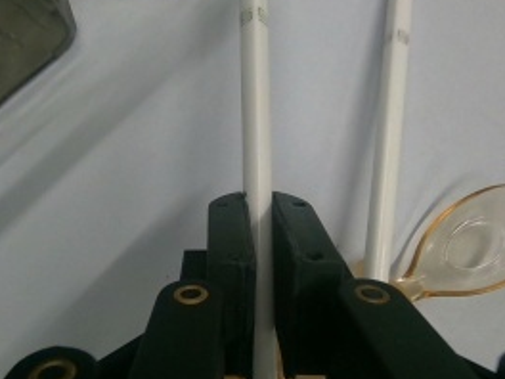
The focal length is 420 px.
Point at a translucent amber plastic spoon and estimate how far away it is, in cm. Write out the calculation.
Location: (490, 238)
Endpoints: (447, 208), (499, 286)
Size in pixels = √((499 - 447)² + (286 - 208)²) = 94 px
Actual size ≈ 2.9 cm
Distance from the camera = focal length × actual size / size in pixels = 420 × 2.9 / 94 = 13.0 cm
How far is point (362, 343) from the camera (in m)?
0.061
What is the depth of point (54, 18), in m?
0.127
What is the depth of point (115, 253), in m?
0.124
